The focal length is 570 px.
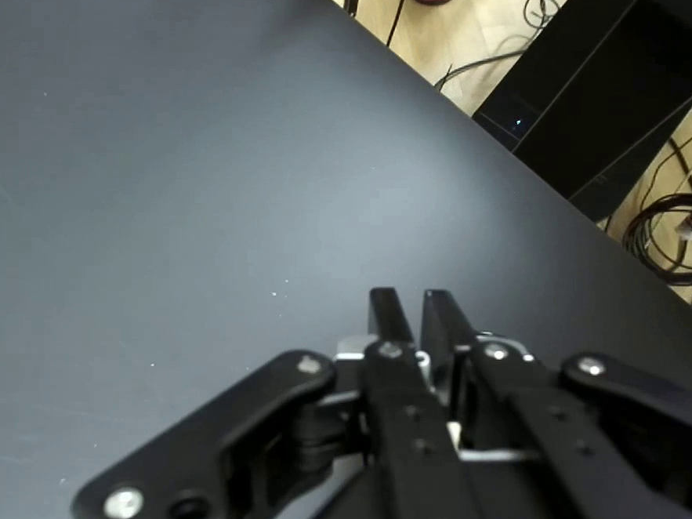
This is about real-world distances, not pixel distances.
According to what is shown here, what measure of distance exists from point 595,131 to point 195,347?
1.347 ft

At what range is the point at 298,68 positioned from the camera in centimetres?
46.2

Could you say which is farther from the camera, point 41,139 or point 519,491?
point 41,139

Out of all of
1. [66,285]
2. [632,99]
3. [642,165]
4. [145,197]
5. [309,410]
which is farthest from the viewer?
[642,165]

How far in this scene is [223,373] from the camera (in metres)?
0.385

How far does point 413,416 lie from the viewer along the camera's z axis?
0.322 ft

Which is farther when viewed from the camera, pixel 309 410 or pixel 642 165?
pixel 642 165

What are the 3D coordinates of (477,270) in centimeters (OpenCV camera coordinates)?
(9.6, 0.8, 42.8)

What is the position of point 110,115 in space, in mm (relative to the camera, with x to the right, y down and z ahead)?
(-181, -111, 432)

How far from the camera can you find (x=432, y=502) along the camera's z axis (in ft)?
0.249

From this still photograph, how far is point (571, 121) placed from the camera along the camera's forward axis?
0.557 metres

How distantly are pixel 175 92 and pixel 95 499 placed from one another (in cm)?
41.0

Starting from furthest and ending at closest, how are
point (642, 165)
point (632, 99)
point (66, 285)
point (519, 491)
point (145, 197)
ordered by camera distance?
1. point (642, 165)
2. point (632, 99)
3. point (145, 197)
4. point (66, 285)
5. point (519, 491)

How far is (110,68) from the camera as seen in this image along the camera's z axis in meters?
0.444

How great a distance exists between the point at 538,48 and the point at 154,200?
0.680 metres

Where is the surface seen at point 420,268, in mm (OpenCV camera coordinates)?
(54, 7, 424)

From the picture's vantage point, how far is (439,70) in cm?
141.5

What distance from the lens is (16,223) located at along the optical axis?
1.309ft

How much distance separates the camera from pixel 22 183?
0.409 m

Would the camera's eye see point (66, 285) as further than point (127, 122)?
No

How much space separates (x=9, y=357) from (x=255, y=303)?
168 millimetres

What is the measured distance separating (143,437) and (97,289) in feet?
0.349

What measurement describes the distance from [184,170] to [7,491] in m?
0.244
